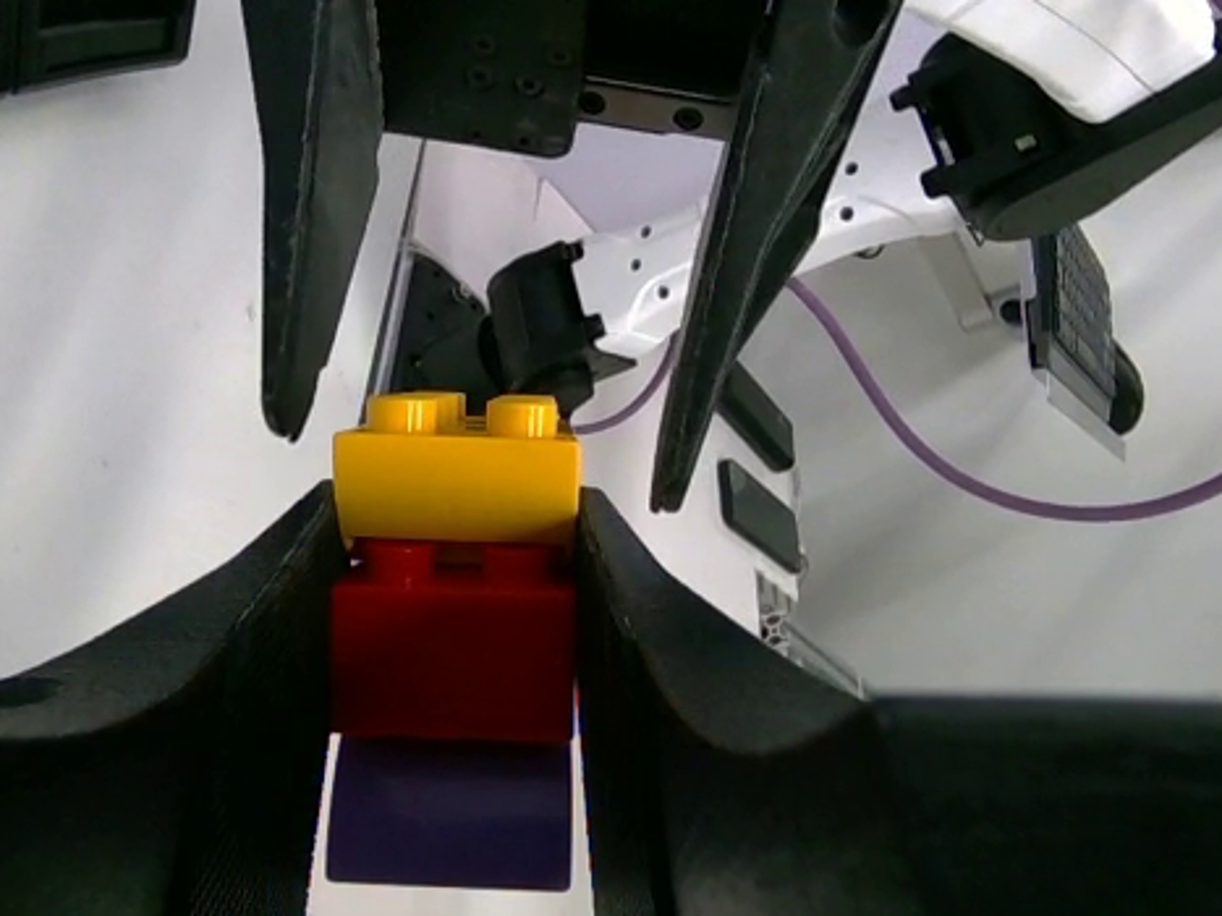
<question>With the red brick seen at x=453, y=650 as reference, answer right or left: where is the black divided tray seen at x=9, y=9 in the image?</question>
<answer>Left.</answer>
<question>Determine if the black divided tray seen at x=9, y=9 sits right or left of the yellow brick seen at x=456, y=482 in the picture.</question>
<answer>Left.</answer>
<question>From this view, does the yellow brick seen at x=456, y=482 appear wider than 2.1 centimetres?</question>
<answer>Yes.</answer>
<question>Moving the black divided tray seen at x=9, y=9 so it sits at the yellow brick seen at x=456, y=482: farther from the camera, or closer to the camera?</question>
<answer>Closer.</answer>
<question>Is the black divided tray seen at x=9, y=9 a place that the red brick seen at x=453, y=650 reaches by moving closer to the camera or farther from the camera?</question>
<answer>Farther.</answer>
<question>Which direction in the image, down or up, should the yellow brick seen at x=456, y=482 be moved toward the red brick seen at x=453, y=650?</question>
<answer>Down.</answer>
<question>Taking the yellow brick seen at x=456, y=482 as the starting point, is the black divided tray seen at x=9, y=9 up or down in the frame?</question>
<answer>Up.</answer>
